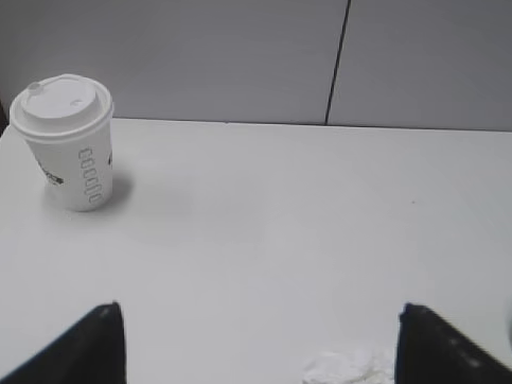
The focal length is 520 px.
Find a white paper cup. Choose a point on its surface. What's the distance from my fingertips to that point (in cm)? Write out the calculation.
Where the fingertips would meet: pixel (260, 346), depth ≈ 12.0 cm
White paper cup: pixel (67, 141), depth ≈ 44.3 cm
Forward = object depth - fingertip depth = 44.3 - 12.0 = 32.3 cm
Right of the fingertips ≈ -15.8 cm
Down from the fingertips ≈ -8.7 cm
Total distance = √(forward² + right² + down²) = √(32.3² + (-15.8)² + (-8.7)²) = 37.0 cm
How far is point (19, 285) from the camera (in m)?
0.464
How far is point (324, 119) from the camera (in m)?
0.618
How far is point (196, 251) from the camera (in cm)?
49.7
